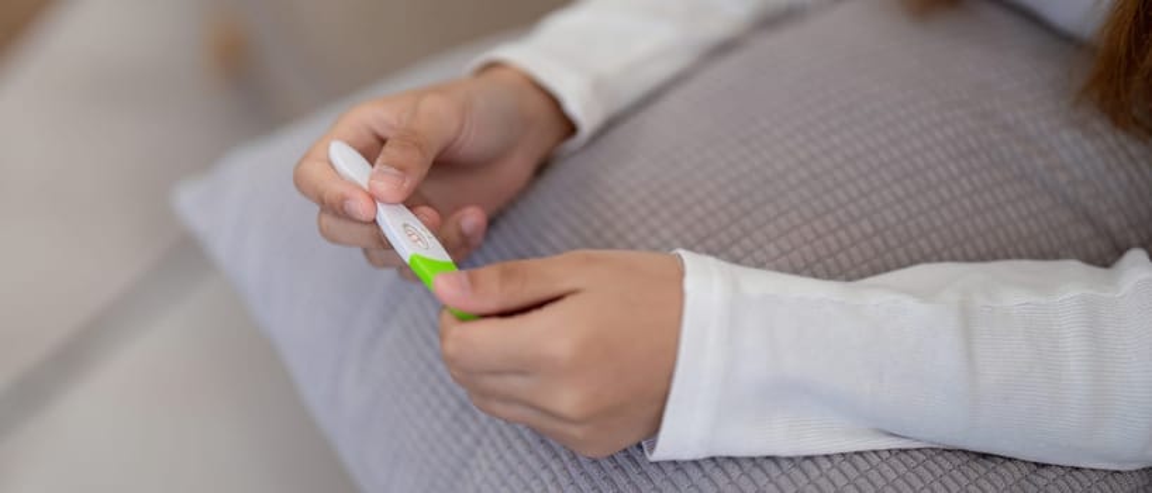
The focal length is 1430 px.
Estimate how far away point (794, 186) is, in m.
0.779
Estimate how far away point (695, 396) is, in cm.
63.8
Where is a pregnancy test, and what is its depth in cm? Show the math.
Location: (397, 223)
Edge pixels: (333, 141), (473, 317)
Apparent size = sqrt((473 - 333)^2 + (317 - 141)^2) = 225 px
Actual size: about 10.5 cm
Distance = focal length * actual size / apparent size = 1430 * 10.5 / 225 = 66.7 cm
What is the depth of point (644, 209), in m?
0.788
